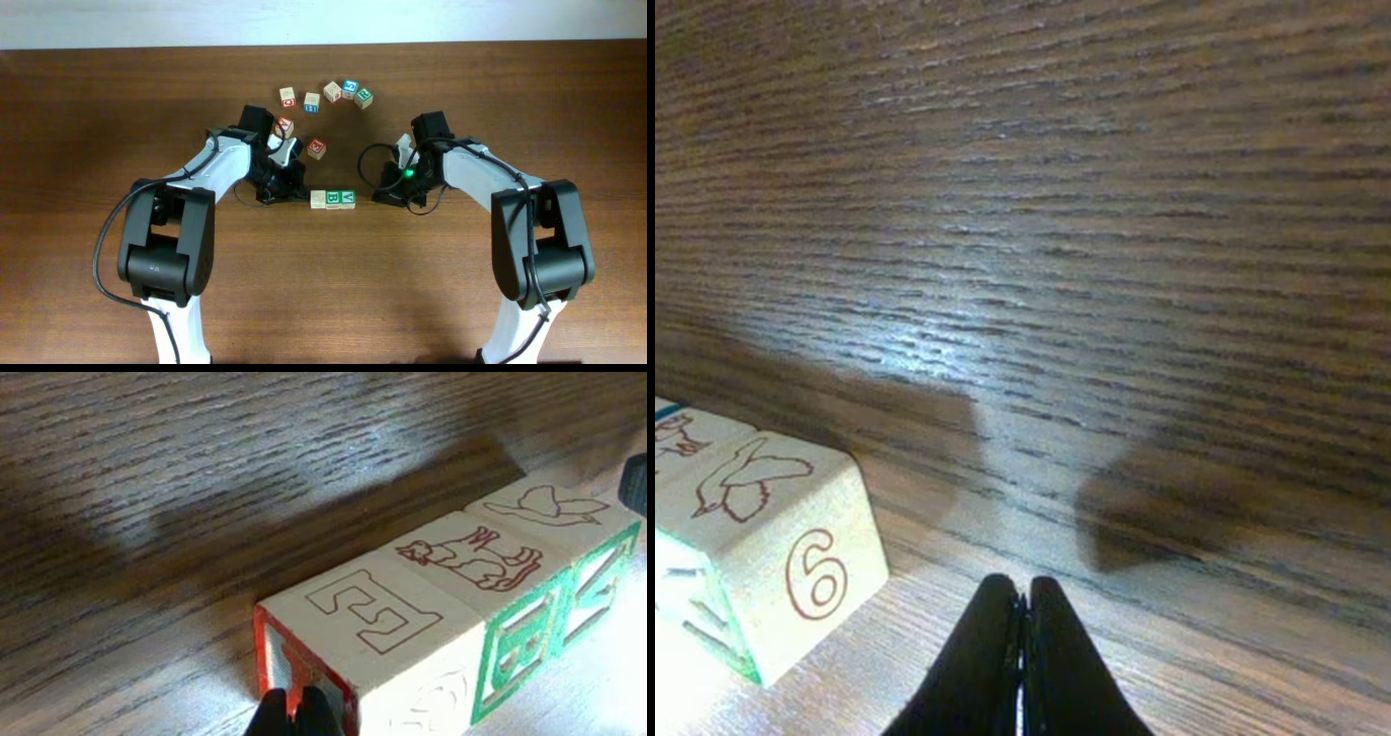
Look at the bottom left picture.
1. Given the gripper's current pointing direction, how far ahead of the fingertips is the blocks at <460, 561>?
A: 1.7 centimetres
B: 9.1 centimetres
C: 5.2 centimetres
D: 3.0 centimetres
D
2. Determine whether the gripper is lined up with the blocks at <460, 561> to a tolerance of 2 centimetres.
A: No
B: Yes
A
